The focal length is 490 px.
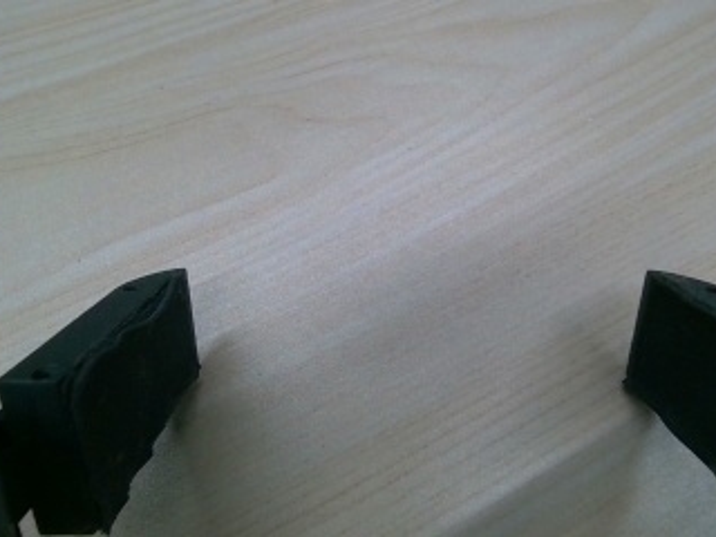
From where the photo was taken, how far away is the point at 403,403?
97mm

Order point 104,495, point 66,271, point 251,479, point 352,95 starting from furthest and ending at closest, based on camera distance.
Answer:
point 352,95 → point 66,271 → point 251,479 → point 104,495

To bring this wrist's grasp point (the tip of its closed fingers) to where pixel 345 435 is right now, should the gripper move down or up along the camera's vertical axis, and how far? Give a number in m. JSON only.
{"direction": "down", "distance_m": 0.025}

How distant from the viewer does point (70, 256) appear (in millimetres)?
115

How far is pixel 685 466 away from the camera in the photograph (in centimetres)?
8.9

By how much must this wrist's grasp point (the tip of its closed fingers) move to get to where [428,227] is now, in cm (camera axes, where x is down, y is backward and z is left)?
(-1.7, -0.2, -0.5)

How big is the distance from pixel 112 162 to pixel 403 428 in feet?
0.325

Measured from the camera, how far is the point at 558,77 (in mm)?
137

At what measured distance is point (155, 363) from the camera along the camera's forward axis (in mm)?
77

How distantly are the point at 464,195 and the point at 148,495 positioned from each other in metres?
0.093

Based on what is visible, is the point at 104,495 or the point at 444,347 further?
the point at 444,347

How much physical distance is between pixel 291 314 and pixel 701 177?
0.350 feet

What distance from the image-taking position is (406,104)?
0.438ft

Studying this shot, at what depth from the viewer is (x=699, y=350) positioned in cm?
7.2

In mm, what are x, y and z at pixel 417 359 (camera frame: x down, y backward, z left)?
(19, -101, -12)

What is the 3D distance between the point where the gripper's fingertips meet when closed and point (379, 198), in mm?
27

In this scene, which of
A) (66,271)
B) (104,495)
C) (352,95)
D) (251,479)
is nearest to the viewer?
(104,495)

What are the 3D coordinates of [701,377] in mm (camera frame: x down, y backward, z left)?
(17, -72, -52)

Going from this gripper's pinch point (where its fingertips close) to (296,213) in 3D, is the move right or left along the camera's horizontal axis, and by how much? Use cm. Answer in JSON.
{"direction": "left", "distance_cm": 2.7}

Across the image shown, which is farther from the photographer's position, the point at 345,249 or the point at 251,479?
the point at 345,249

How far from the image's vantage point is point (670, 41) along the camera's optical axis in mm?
142

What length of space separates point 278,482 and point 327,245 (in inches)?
2.03

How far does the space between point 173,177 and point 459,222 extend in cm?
7.3

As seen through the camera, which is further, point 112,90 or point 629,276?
point 112,90

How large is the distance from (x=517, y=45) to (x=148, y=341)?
5.13 inches

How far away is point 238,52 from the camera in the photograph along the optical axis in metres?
0.145

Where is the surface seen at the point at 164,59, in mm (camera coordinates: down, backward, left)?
(-62, -145, 57)
